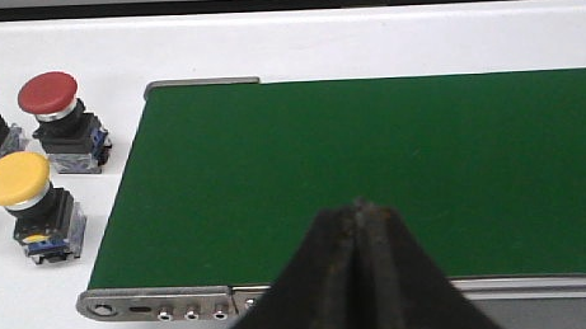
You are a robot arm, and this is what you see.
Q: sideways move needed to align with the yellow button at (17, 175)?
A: The side-to-side move that centers the gripper on the yellow button at (17, 175) is 19.1 cm left.
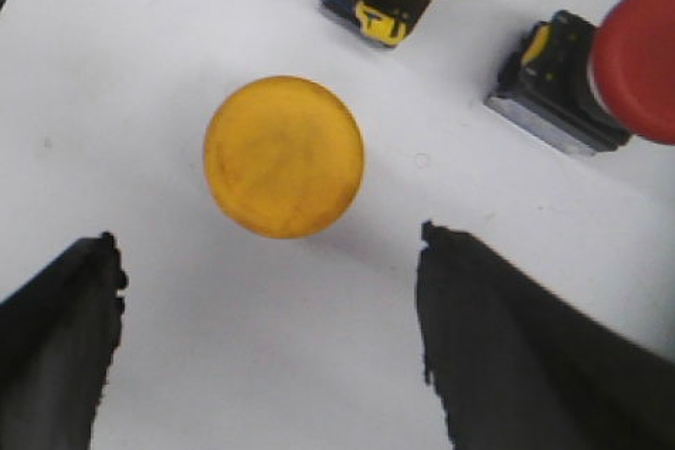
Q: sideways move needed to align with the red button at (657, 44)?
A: The side-to-side move that centers the gripper on the red button at (657, 44) is 9.4 cm right.
